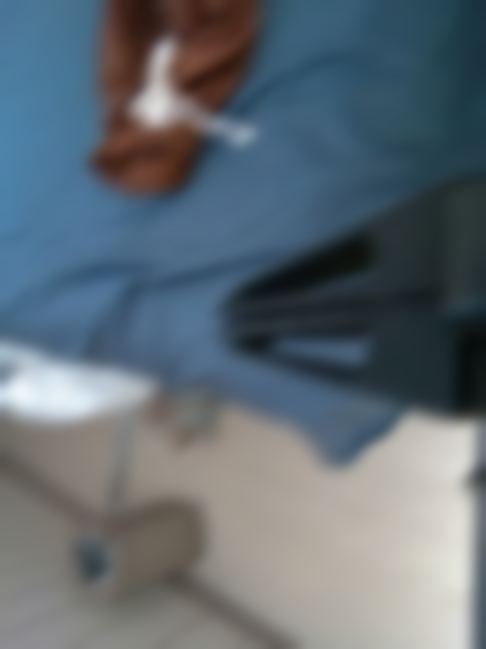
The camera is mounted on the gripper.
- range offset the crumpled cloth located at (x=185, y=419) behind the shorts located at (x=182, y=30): 74 centimetres
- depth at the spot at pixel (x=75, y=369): 90 centimetres
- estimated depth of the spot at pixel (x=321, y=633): 90 centimetres
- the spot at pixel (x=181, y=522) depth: 111 centimetres
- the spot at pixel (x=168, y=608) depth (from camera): 103 centimetres
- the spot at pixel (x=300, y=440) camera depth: 99 centimetres
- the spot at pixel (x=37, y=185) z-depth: 68 centimetres
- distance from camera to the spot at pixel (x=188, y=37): 42 centimetres
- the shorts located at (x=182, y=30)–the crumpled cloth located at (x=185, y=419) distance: 90 centimetres
